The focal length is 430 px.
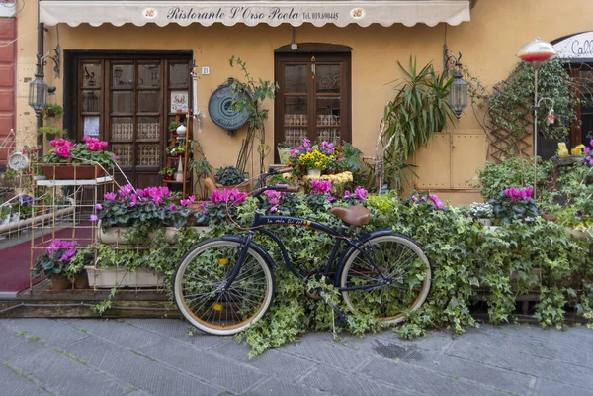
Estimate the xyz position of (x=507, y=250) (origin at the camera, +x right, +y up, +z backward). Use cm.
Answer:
(171, -43, -349)

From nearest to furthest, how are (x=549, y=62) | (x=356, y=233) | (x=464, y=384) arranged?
(x=464, y=384) → (x=356, y=233) → (x=549, y=62)

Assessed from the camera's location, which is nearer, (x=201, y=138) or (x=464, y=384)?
(x=464, y=384)

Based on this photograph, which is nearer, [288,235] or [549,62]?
[288,235]

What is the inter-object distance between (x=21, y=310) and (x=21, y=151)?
156 inches

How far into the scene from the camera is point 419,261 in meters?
3.37

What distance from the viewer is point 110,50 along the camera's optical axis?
6.90 metres

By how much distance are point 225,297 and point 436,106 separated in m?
4.73

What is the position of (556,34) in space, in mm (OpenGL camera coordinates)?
(4148, 2605, -6883)

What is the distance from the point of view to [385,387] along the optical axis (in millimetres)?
2580

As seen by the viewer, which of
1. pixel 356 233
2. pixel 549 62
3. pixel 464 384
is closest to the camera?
pixel 464 384

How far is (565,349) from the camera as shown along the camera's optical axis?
120 inches

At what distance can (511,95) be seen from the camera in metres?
6.61

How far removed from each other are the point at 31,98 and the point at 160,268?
428 centimetres

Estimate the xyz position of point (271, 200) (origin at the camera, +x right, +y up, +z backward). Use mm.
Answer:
(-210, -21, -3607)

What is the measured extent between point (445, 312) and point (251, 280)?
153 centimetres

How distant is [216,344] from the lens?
3.15 m

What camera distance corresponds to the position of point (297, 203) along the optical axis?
382cm

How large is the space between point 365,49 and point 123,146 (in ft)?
14.0

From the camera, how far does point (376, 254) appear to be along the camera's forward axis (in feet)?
11.3

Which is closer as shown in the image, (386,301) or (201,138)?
(386,301)

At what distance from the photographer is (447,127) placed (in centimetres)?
690

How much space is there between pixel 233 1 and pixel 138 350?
16.5 ft
